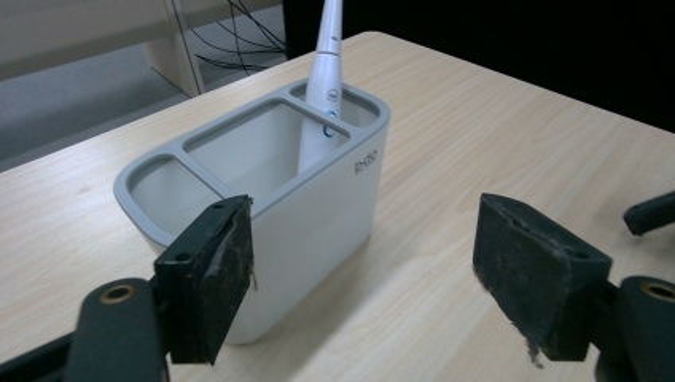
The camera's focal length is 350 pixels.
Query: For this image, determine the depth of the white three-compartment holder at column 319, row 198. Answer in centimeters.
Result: 17.9 cm
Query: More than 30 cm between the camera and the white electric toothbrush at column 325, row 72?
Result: nope
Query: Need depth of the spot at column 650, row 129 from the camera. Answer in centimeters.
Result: 38.6 cm
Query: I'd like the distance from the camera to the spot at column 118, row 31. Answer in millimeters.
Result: 1292 mm
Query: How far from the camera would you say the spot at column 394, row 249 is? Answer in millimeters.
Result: 271 mm
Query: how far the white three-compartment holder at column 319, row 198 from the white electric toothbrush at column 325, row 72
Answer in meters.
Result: 0.080 m
